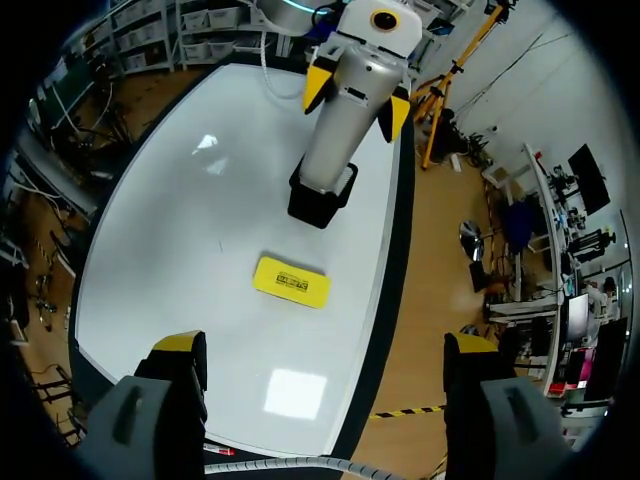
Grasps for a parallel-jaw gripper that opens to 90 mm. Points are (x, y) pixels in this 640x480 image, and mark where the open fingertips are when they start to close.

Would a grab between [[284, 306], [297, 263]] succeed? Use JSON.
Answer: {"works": true}

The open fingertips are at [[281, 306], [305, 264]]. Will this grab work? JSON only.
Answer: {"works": true}

